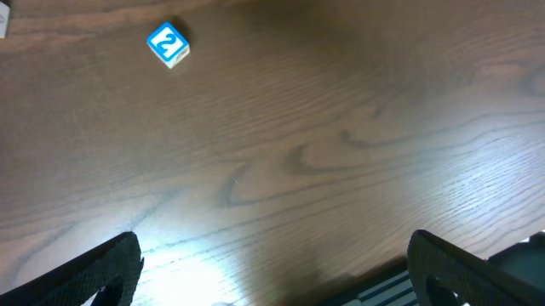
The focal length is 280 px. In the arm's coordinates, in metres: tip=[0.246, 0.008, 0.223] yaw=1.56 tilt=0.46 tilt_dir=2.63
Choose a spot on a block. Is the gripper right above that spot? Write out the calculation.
Block: pixel (167, 42)
Going straight down, the gripper lands at: (224, 176)
Offset right in the image ≈ -0.058 m
Offset up in the image ≈ 0.137 m
Image right, in the arm's axes = (cos(yaw), sin(yaw)) = (cos(1.56), sin(1.56)) = (0.011, 1.000)
Image up, in the arm's axes = (-sin(yaw), cos(yaw)) = (-1.000, 0.011)
Move = offset right × image right + offset up × image up = -0.058 × (0.011, 1.000) + 0.137 × (-1.000, 0.011) = (-0.138, -0.056) m
New position = tip + move = (0.246, 0.008) + (-0.138, -0.056) = (0.108, -0.048) m
Distance to move = √((-0.138)² + (-0.056)²) = 0.149 m
Lined up (within 0.02 m)? 0.149 ≥ 0.02, so no
